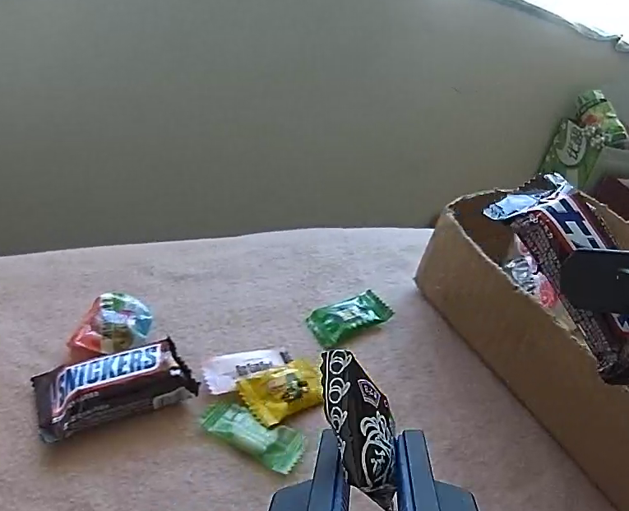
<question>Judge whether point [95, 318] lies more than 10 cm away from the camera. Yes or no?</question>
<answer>yes</answer>
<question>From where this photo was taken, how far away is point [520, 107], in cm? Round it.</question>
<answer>~84 cm</answer>
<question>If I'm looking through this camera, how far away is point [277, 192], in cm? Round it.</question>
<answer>~79 cm</answer>
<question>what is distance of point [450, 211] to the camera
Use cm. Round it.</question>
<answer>~28 cm</answer>
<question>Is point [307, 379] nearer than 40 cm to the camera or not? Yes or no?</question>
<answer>yes</answer>
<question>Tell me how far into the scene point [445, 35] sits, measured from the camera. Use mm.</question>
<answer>~709 mm</answer>
